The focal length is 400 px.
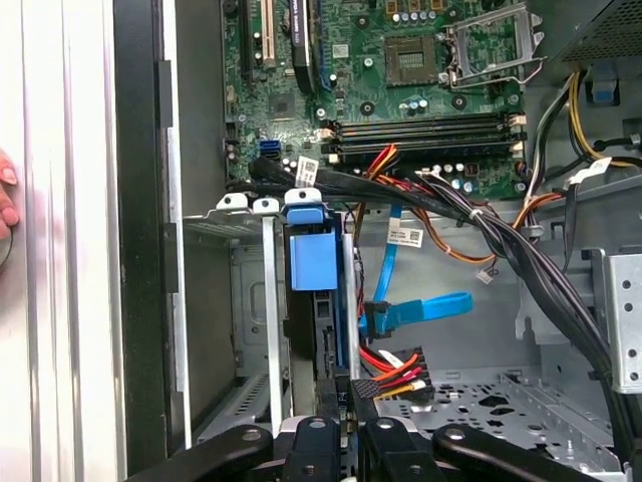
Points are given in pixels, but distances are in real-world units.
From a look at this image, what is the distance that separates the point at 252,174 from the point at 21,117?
0.821 ft

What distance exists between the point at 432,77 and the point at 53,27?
0.353 metres

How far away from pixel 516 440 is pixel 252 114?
0.298m

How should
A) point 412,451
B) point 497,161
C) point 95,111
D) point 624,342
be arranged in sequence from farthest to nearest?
point 95,111 → point 497,161 → point 624,342 → point 412,451

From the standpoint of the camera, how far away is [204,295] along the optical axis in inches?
10.45

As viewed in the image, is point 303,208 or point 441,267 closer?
point 303,208

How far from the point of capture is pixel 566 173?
323 mm

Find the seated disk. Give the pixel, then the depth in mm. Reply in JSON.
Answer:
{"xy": [310, 263], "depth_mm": 186}

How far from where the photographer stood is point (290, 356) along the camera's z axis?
0.191 metres

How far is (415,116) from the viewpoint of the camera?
0.326 metres

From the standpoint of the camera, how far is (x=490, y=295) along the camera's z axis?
0.333 metres

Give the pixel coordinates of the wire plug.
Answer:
(360, 386)

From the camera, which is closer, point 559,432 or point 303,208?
point 303,208

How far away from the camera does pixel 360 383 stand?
16.0 cm

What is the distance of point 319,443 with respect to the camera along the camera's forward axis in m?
0.101

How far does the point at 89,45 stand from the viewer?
369 millimetres

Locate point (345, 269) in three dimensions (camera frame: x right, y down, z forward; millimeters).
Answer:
(13, 12, 197)

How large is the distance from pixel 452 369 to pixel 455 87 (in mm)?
232

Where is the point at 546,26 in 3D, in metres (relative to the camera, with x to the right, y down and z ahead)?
(0.167, -0.160, 0.288)
